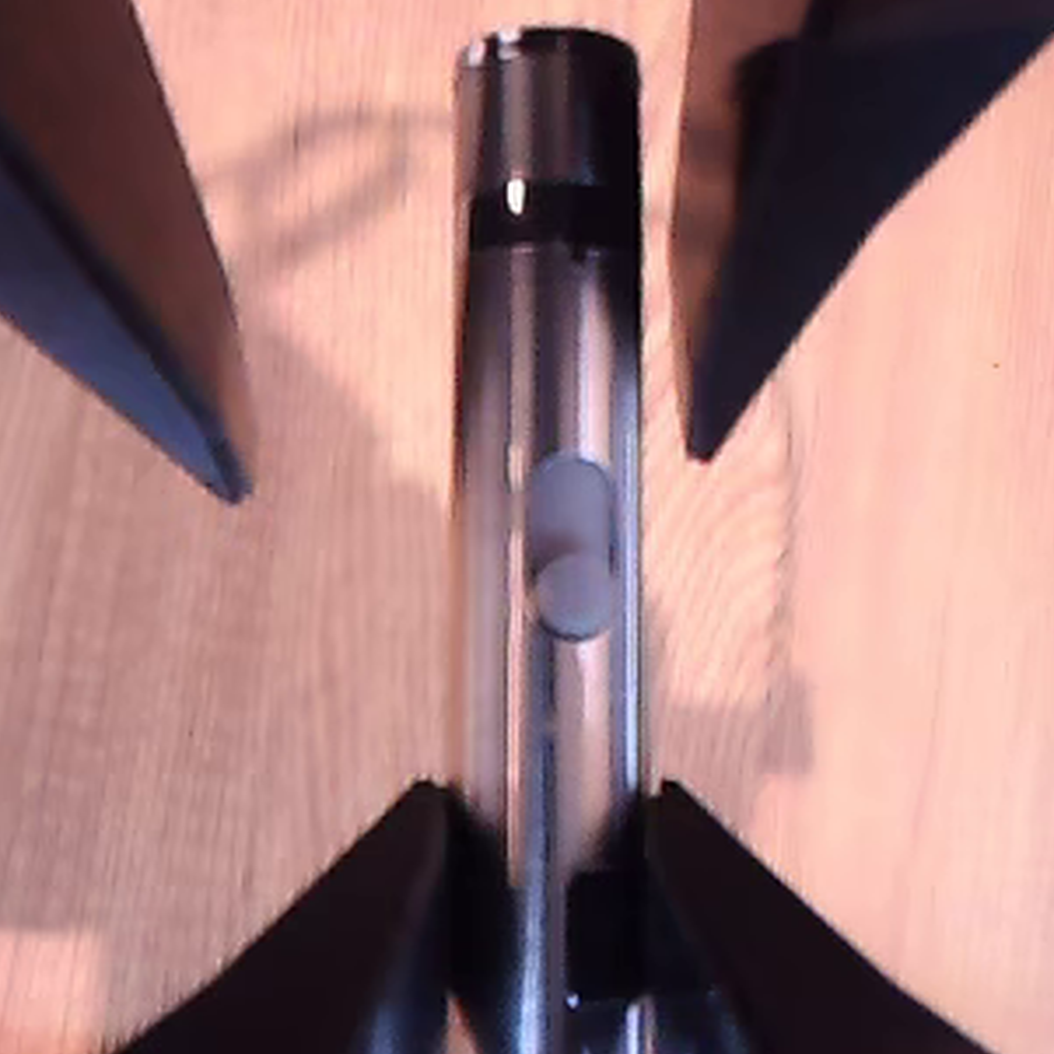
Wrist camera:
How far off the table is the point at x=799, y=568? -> Approximately 0.0 cm
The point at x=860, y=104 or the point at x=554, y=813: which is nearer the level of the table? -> The point at x=554, y=813
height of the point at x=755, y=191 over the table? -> Approximately 20.3 cm
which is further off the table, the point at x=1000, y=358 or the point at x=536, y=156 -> The point at x=536, y=156
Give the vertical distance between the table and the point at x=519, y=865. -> Approximately 18.0 cm
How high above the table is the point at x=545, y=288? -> Approximately 18.4 cm
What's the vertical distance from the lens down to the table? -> Approximately 29.8 cm
